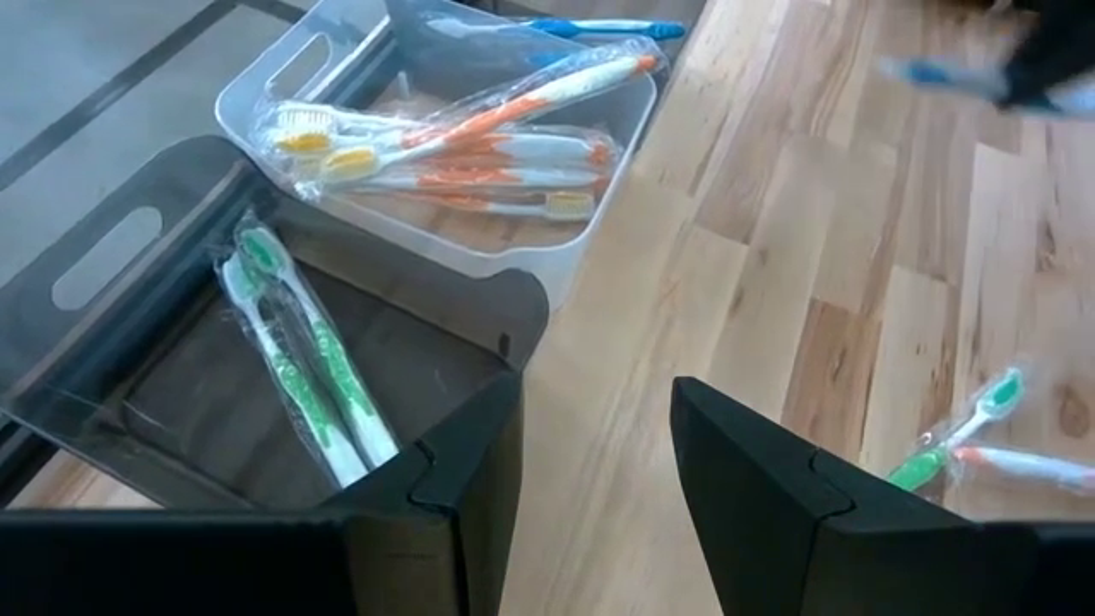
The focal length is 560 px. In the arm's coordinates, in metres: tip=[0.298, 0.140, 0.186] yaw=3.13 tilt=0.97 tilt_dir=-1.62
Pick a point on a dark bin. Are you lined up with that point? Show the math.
Dark bin: at (190, 308)
Where the gripper would land if lowered vertically: (554, 578)
Gap right in the picture: about -0.193 m
Gap up in the picture: about 0.124 m
Picture right, in the arm's axes = (cos(yaw), sin(yaw)) = (cos(3.13), sin(3.13)) = (-1.000, 0.012)
Picture up, in the arm's axes = (-sin(yaw), cos(yaw)) = (-0.012, -1.000)
Move = gap right * picture right + gap up * picture up = -0.193 * (-1.000, 0.012) + 0.124 * (-0.012, -1.000) = (0.192, -0.126) m
New position = tip + move = (0.298, 0.140) + (0.192, -0.126) = (0.490, 0.014) m
Length of the move = sqrt(0.192^2 + (-0.126)^2) = 0.230 m
Lined up (within 0.02 m)? 0.230 >= 0.02, so no
